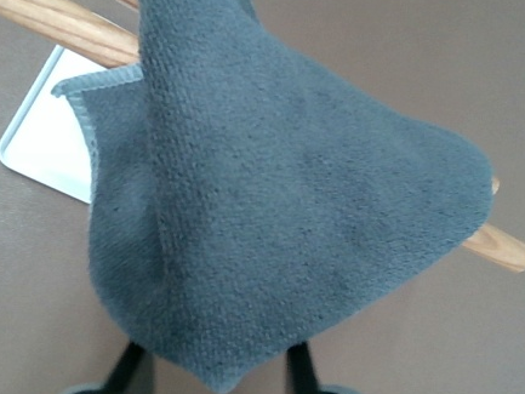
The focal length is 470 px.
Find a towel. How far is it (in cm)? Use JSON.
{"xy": [267, 199], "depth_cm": 12.9}
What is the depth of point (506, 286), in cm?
35.3
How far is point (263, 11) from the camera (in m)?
0.328
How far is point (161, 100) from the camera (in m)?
0.126
